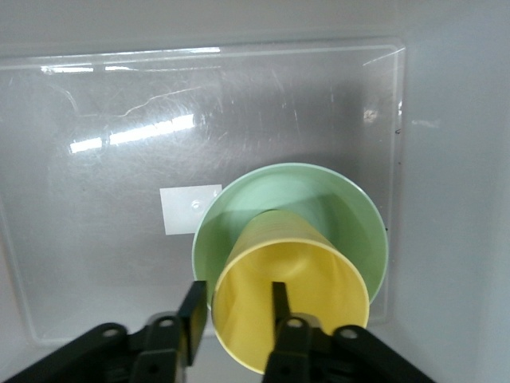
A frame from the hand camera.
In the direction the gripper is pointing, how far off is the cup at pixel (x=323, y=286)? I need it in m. Roughly 0.04 metres.
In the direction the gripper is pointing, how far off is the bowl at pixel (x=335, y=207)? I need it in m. Roughly 0.07 metres.
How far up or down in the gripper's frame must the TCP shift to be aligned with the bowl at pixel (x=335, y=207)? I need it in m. Move 0.05 metres up.
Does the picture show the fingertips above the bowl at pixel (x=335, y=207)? No.
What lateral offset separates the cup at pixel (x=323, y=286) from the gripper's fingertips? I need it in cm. Approximately 5 centimetres right.
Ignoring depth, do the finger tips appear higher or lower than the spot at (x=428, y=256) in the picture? The finger tips are lower in the picture.
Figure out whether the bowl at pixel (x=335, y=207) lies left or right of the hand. Looks like right.
